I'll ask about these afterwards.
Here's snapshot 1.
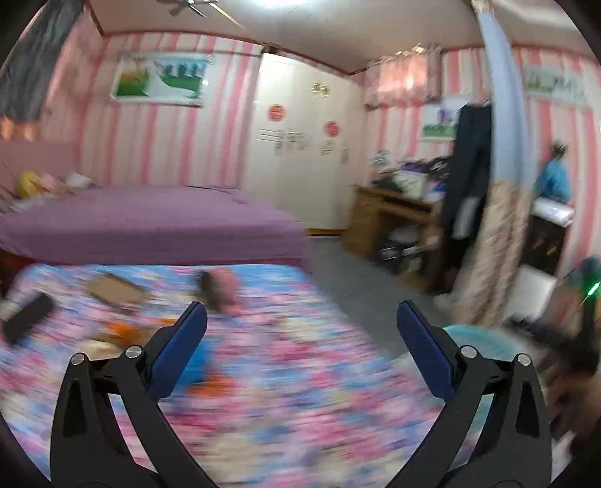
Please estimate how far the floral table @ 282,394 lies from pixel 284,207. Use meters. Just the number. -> 2.50
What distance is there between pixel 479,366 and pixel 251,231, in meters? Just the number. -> 1.09
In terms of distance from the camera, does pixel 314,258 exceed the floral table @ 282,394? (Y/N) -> Y
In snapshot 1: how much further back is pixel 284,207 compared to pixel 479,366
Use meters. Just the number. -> 2.61
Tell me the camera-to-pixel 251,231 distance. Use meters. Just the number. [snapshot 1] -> 1.10
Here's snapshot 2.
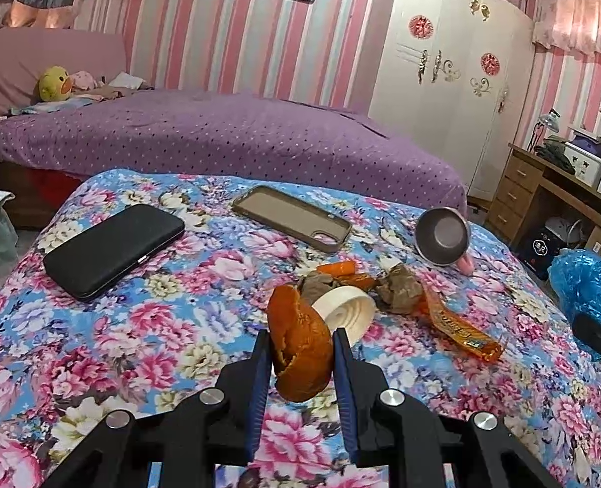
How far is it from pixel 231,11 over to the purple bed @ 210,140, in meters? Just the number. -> 2.18
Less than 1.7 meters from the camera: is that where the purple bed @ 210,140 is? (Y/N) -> Y
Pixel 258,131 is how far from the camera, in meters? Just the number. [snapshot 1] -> 2.26
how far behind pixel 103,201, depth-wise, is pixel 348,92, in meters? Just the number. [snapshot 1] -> 1.47
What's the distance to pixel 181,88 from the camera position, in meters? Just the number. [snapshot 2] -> 2.48
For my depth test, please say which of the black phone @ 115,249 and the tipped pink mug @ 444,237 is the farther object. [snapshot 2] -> tipped pink mug
